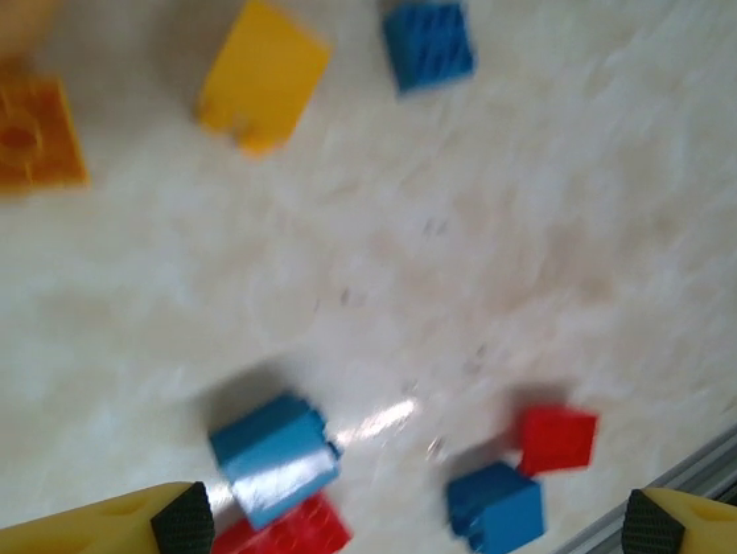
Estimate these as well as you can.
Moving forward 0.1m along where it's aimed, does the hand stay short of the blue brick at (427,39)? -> yes
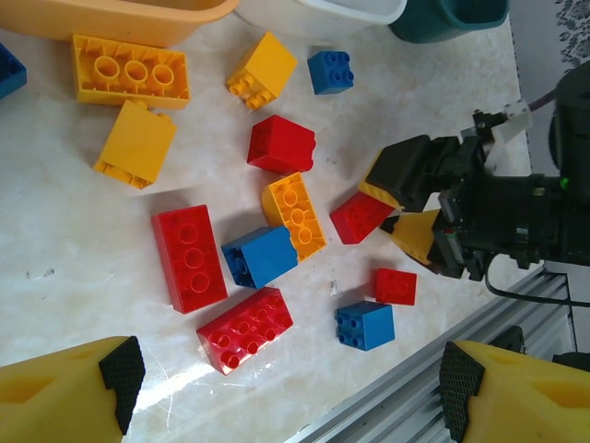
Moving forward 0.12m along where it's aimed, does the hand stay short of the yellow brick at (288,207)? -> yes
